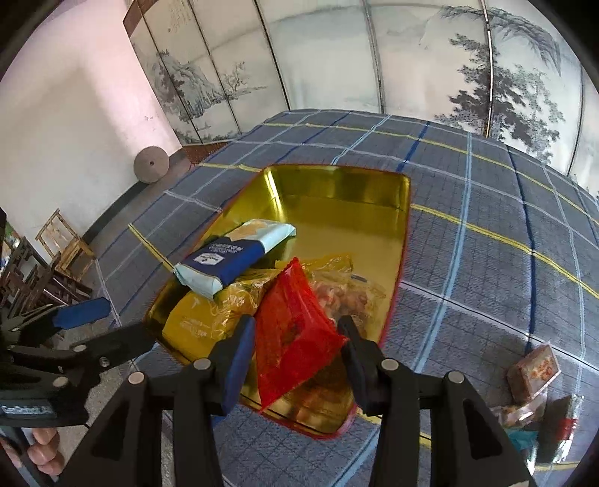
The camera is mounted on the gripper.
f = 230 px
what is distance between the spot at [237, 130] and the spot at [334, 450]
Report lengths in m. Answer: 1.70 meters.
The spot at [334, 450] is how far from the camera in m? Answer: 0.11 meters.
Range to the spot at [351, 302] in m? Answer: 0.15 meters.
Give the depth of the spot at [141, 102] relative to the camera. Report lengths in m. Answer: 1.80 meters.
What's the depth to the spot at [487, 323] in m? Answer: 0.14 meters.
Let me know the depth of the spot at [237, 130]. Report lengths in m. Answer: 1.39 meters.
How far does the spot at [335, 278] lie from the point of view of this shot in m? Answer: 0.16 meters.
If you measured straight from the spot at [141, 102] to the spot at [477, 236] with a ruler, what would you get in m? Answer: 3.18 meters.
